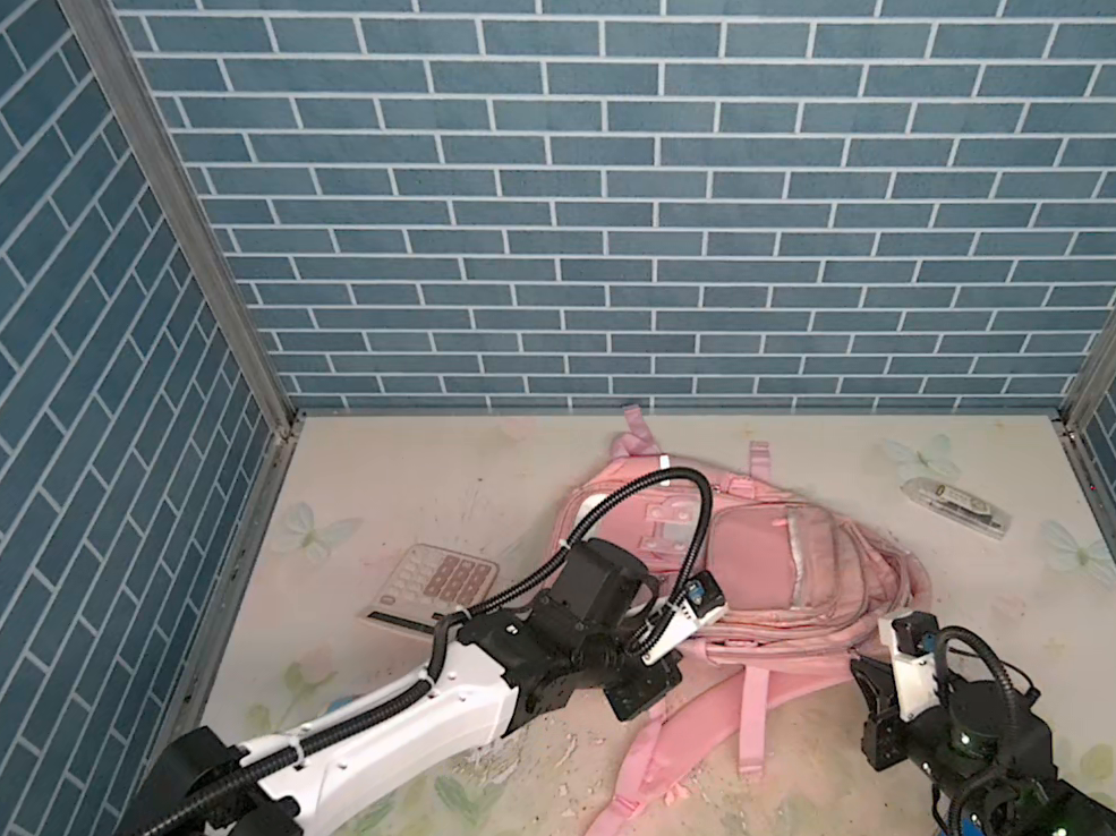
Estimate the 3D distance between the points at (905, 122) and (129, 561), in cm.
98.3
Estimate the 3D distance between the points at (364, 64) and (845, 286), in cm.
62.9
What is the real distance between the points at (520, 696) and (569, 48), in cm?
66.4
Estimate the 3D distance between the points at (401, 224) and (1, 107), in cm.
39.8
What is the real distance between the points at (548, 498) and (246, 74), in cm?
59.0
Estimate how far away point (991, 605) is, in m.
1.032
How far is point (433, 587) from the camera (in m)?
1.014
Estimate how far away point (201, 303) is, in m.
1.067
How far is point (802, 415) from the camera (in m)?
1.276
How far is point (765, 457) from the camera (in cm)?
119.3
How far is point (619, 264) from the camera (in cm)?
106.9
